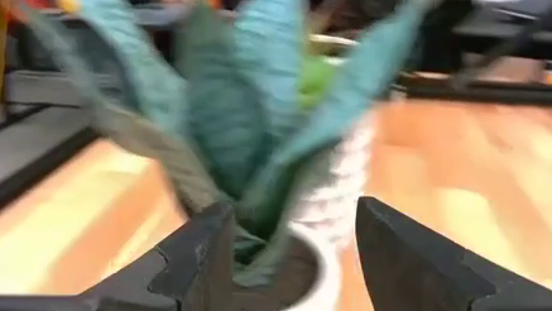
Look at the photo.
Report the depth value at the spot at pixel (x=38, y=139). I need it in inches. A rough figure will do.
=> ~107 inches
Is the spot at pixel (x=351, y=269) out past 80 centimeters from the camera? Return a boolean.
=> false
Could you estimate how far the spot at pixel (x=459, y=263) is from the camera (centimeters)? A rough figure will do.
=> ~7 centimeters
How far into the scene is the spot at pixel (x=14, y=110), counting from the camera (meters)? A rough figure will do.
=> ~3.12 meters
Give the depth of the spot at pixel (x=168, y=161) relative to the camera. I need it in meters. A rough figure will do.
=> ~0.16 meters
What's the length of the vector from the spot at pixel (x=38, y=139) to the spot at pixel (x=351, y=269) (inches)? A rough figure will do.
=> ~115 inches
